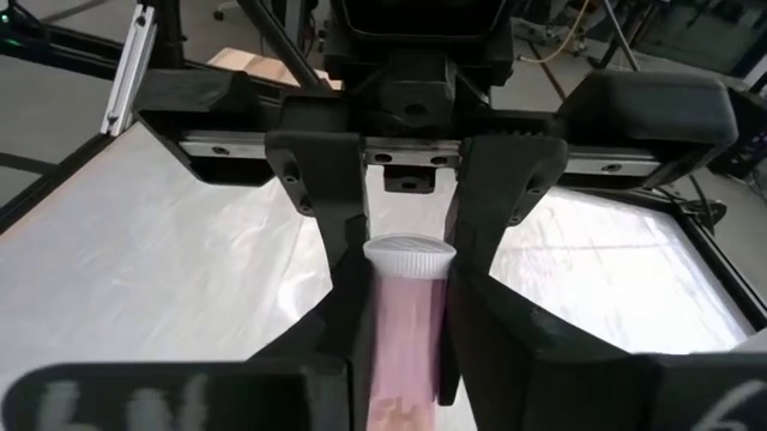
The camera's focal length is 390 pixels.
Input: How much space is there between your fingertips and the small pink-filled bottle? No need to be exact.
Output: ~2 cm.
